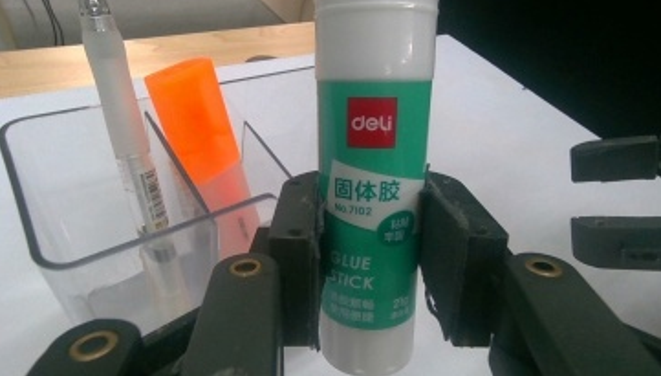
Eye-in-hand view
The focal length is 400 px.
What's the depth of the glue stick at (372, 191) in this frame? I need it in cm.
About 9.1 cm.
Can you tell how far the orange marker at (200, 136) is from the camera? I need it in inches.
About 5.6 in.
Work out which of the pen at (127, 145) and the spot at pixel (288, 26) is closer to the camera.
The pen at (127, 145).
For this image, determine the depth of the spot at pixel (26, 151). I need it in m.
About 0.123 m.
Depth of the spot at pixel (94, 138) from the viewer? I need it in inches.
About 5.4 in.
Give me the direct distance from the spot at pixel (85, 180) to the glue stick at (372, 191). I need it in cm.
About 11.3 cm.
